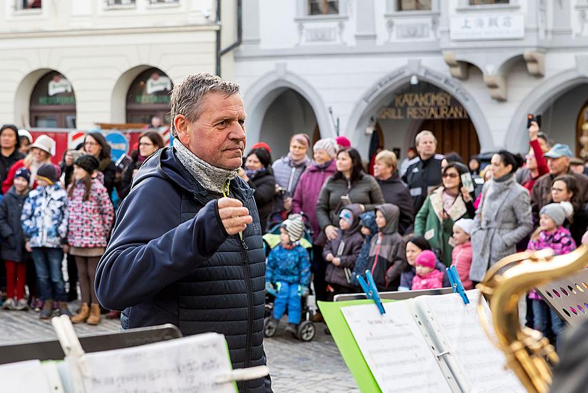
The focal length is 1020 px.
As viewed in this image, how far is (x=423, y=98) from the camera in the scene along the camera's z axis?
24.1 metres

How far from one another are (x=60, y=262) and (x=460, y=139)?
16.7 metres

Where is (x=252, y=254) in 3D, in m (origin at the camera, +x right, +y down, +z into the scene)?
(-0.13, 0.19, 3.31)

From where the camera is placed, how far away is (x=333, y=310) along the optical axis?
10.0 ft

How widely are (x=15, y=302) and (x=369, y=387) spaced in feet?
28.2

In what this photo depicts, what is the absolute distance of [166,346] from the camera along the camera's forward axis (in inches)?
83.2

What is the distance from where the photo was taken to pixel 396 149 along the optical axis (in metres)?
25.9

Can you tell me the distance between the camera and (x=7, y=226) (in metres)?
10.7

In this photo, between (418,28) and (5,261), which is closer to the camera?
(5,261)

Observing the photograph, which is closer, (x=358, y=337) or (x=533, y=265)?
(x=533, y=265)

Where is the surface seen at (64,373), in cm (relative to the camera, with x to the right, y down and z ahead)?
(-47, 36, 207)

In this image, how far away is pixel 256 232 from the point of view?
3386 mm

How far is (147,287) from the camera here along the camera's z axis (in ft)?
9.72

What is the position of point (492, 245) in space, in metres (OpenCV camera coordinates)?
(1.65, 0.41, 8.53)

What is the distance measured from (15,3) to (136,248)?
2411 cm

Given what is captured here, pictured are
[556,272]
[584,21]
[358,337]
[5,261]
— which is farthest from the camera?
[584,21]

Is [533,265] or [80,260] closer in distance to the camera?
[533,265]

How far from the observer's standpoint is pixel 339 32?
23.1 m

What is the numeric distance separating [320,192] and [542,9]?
12852 mm

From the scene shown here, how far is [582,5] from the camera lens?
833 inches

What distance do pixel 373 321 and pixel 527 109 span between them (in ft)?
63.6

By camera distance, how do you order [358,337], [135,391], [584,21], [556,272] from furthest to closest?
[584,21] > [358,337] > [135,391] > [556,272]

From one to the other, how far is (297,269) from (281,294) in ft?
0.90
